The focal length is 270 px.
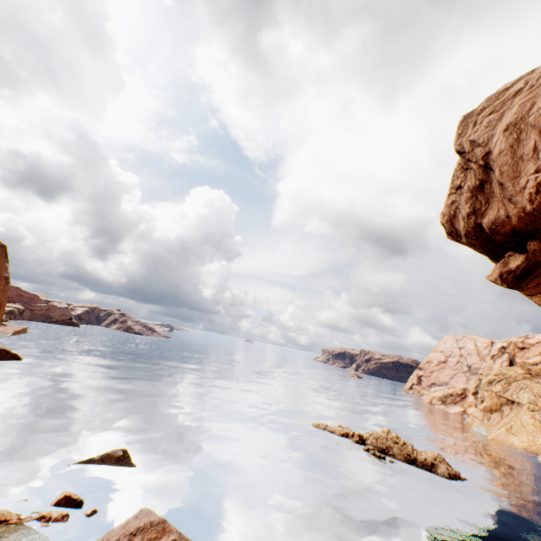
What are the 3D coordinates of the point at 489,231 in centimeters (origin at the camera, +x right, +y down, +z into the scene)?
(1575, -283, 1950)

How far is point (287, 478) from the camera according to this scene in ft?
73.5

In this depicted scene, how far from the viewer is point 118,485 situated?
56.6 ft

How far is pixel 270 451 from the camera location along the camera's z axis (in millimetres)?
26922

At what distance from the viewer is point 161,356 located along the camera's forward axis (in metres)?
77.4

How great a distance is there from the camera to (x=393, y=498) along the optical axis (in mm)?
22422

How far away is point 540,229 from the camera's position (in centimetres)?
1634

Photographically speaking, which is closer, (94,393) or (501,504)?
(501,504)

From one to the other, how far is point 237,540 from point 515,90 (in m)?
33.6

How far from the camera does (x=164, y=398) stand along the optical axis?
3769cm

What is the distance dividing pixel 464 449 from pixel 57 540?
51.7 m

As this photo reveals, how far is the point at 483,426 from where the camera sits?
60.6m

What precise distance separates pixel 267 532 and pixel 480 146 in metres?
29.2

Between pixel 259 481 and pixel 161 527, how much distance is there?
11.4 meters

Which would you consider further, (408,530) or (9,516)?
(408,530)

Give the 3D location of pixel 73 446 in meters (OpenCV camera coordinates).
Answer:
(-15.06, 13.51, 20.73)

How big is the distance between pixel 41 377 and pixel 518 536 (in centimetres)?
5228

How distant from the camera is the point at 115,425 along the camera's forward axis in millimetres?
25938

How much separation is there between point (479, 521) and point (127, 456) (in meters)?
27.9

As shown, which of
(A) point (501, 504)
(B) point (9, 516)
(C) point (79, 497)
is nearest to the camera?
(B) point (9, 516)

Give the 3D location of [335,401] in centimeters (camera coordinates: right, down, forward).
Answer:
(1451, 2930, 6069)

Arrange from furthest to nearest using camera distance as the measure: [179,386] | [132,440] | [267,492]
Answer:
1. [179,386]
2. [132,440]
3. [267,492]

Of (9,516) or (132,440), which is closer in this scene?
(9,516)
